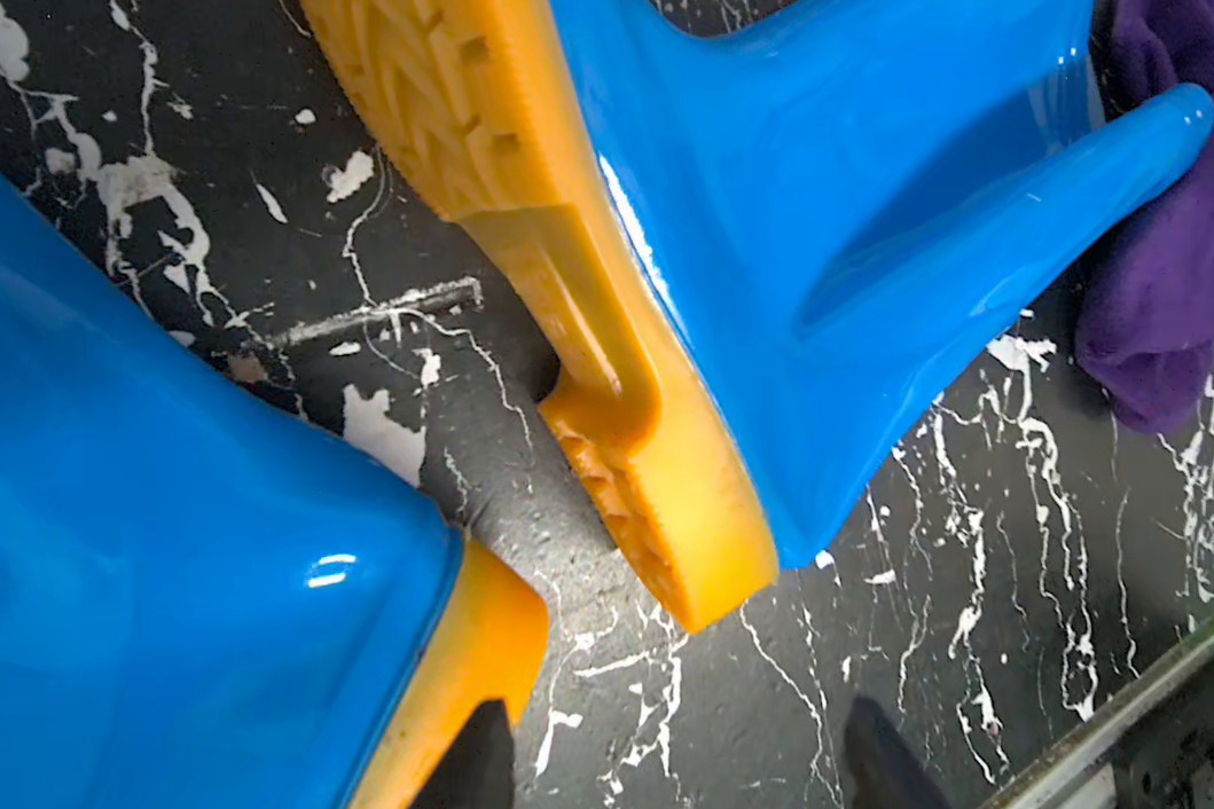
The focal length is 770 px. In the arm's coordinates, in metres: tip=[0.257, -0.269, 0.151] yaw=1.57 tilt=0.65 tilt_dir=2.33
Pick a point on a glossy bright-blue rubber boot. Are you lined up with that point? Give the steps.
Glossy bright-blue rubber boot: pixel (626, 177)
Going straight down, the gripper lands at: (445, 483)
Offset right in the picture ≈ 0.023 m
Offset up in the picture ≈ 0.074 m
Picture right, in the arm's axes = (cos(yaw), sin(yaw)) = (cos(1.57), sin(1.57)) = (0.001, 1.000)
Picture up, in the arm's axes = (-sin(yaw), cos(yaw)) = (-1.000, 0.001)
Move = offset right × picture right + offset up × picture up = 0.023 × (0.001, 1.000) + 0.074 × (-1.000, 0.001) = (-0.074, 0.023) m
New position = tip + move = (0.257, -0.269) + (-0.074, 0.023) = (0.183, -0.246) m
Length of the move = √((-0.074)² + 0.023²) = 0.077 m
Lined up (within 0.02 m)? 0.077 ≥ 0.02, so no
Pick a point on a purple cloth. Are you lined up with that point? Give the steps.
Purple cloth: pixel (1199, 268)
Going straight down, the gripper lands at: (445, 483)
Offset right in the picture ≈ 0.308 m
Offset up in the picture ≈ 0.056 m
Picture right, in the arm's axes = (cos(yaw), sin(yaw)) = (cos(1.57), sin(1.57)) = (0.001, 1.000)
Picture up, in the arm's axes = (-sin(yaw), cos(yaw)) = (-1.000, 0.001)
Move = offset right × picture right + offset up × picture up = 0.308 × (0.001, 1.000) + 0.056 × (-1.000, 0.001) = (-0.056, 0.308) m
New position = tip + move = (0.257, -0.269) + (-0.056, 0.308) = (0.201, 0.039) m
Length of the move = √((-0.056)² + 0.308²) = 0.313 m
Lined up (within 0.02 m)? 0.313 ≥ 0.02, so no
